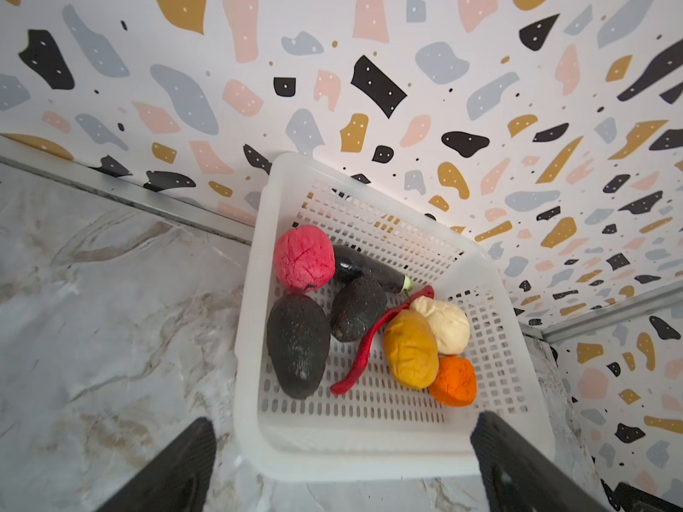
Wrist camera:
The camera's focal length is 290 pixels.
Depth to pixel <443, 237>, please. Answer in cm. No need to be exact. 40 cm
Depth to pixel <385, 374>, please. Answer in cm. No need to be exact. 36 cm
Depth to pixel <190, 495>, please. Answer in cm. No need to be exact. 8 cm
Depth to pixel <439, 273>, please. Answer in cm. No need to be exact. 45 cm
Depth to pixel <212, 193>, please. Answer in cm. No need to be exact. 34 cm
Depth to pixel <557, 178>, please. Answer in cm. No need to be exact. 34 cm
